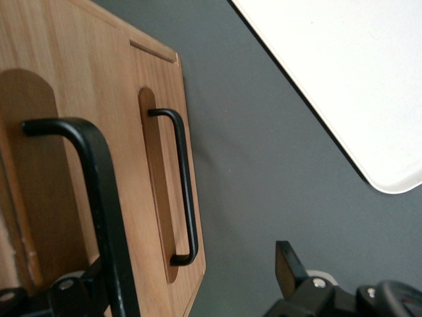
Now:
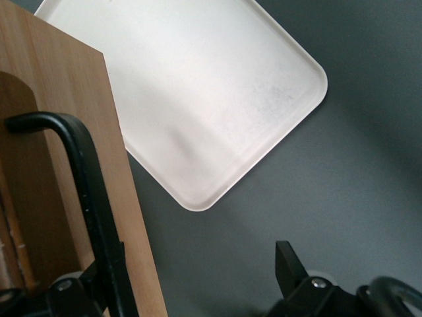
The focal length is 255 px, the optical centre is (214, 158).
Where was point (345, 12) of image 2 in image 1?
out of view
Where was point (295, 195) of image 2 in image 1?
out of view
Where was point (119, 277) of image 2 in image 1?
on the gripper
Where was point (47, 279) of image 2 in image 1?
on the gripper
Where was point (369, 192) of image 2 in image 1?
out of view
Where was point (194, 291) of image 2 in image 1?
[352, 276]
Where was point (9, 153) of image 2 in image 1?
moved
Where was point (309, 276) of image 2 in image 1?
on the gripper
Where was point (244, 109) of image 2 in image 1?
out of view
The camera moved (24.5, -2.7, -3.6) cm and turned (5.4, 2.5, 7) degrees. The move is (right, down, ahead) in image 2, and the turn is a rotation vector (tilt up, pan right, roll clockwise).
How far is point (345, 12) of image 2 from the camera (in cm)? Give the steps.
Match in image 1: out of view, so can't triangulate
Depth by eye ~ 31.7 cm
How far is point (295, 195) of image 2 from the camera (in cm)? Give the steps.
Match in image 1: out of view, so can't triangulate
Depth by eye ~ 36.0 cm
